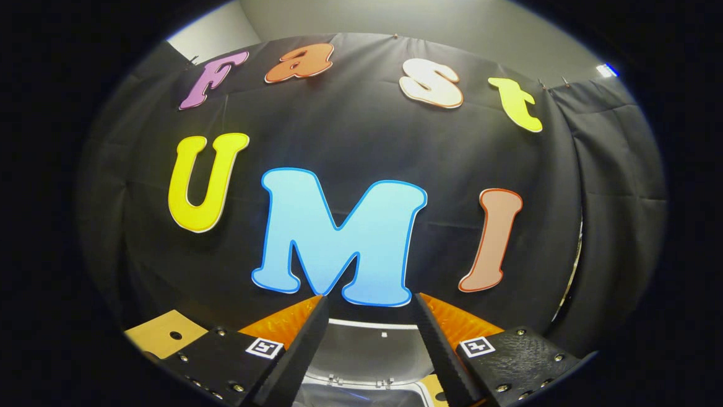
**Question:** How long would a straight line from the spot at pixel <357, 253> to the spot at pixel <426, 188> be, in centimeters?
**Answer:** 19.9 cm

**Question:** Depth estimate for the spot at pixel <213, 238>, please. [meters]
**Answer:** 0.379 m

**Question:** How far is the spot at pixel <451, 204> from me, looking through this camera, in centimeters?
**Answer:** 37.9 cm

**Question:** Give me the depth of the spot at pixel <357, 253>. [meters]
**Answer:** 0.360 m

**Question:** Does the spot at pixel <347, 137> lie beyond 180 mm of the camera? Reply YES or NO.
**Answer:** YES

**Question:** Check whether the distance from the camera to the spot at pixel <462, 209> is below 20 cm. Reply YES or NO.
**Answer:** NO

